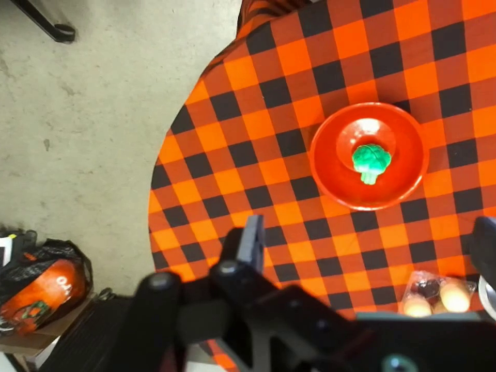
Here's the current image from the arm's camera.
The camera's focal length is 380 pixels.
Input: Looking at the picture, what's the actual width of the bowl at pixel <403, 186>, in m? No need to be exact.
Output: Approx. 0.16 m
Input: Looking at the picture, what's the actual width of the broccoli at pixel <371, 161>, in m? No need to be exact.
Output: Approx. 0.05 m
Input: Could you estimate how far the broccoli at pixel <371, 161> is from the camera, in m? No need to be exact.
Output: Approx. 0.54 m
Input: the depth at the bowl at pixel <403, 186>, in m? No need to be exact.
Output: Approx. 0.56 m
